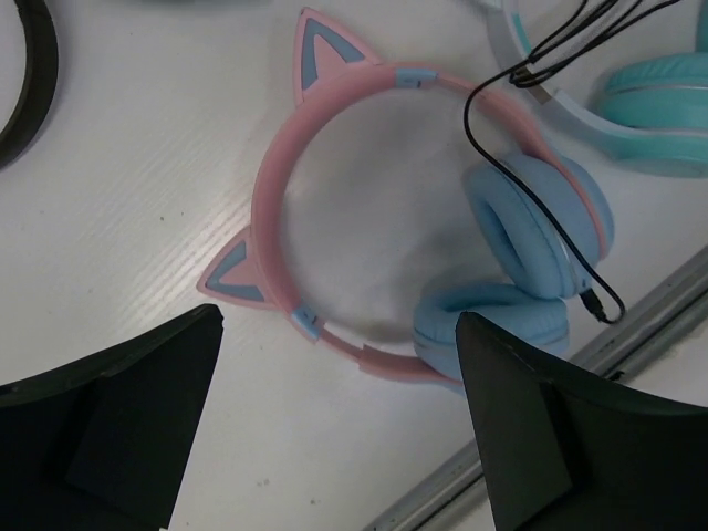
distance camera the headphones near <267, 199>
25.1 centimetres
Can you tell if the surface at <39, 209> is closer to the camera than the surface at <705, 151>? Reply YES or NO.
NO
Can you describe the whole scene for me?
A pair of pink and blue headphones lies on a white surface, with a black cable running across it. Part of a teal and white pair is at the upper right, a dark curved object is at the left edge, and a grey metal-looking bar crosses the lower right. Two dark gripper fingers reach in from the bottom.
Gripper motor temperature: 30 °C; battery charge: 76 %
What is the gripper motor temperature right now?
30 °C
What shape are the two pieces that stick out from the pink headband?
Triangular, like cat ears
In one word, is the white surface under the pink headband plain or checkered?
Plain
